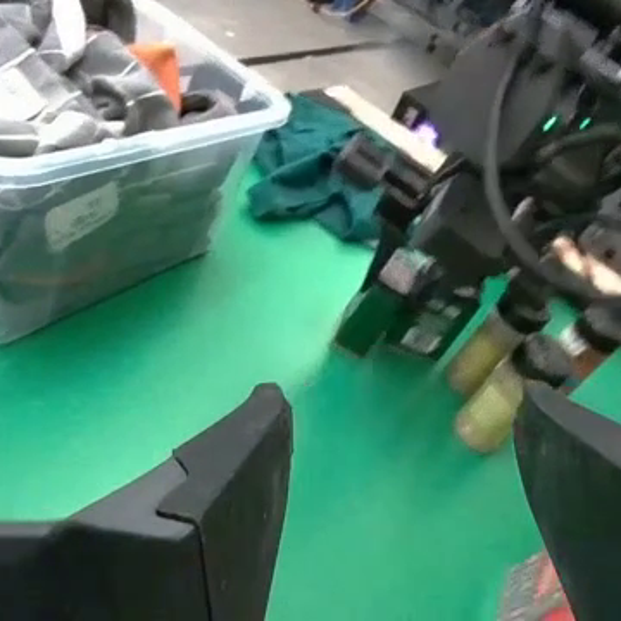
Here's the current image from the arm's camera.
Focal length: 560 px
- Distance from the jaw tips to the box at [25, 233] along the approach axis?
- About 0.21 m
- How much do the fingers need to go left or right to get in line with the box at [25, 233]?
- Left 0.19 m
